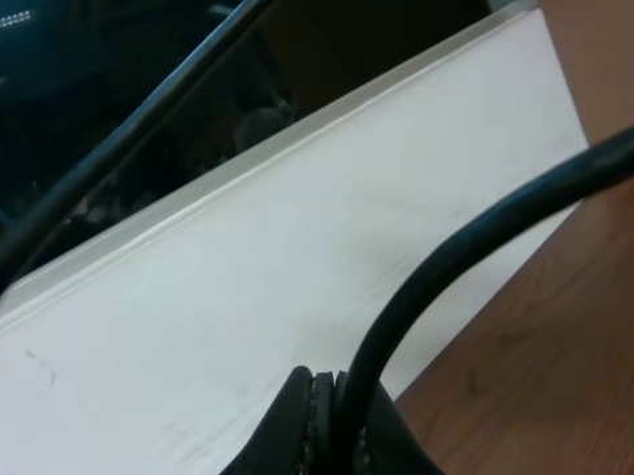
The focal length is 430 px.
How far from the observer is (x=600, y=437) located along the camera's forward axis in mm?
398

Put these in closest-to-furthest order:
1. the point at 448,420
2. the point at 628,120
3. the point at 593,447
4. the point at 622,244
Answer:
the point at 593,447 → the point at 448,420 → the point at 622,244 → the point at 628,120

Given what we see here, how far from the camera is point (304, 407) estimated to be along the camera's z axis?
7.4 cm

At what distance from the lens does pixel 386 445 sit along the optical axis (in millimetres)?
61

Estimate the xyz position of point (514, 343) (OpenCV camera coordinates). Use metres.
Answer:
(0.266, 0.143, 0.564)

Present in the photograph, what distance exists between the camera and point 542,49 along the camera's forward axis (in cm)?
73.6

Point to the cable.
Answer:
(477, 251)

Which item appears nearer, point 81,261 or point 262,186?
point 81,261

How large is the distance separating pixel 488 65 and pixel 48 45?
1.24m

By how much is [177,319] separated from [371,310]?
0.24 metres

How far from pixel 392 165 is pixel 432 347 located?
0.27 meters

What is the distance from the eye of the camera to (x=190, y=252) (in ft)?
1.48

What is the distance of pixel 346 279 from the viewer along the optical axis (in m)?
0.54

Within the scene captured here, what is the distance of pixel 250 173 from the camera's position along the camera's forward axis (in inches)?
19.27

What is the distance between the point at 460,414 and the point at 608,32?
662 millimetres

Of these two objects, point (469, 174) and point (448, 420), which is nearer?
point (448, 420)

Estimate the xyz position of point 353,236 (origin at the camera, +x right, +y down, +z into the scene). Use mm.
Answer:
(47, -1, 547)

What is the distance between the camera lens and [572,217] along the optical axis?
0.78 meters
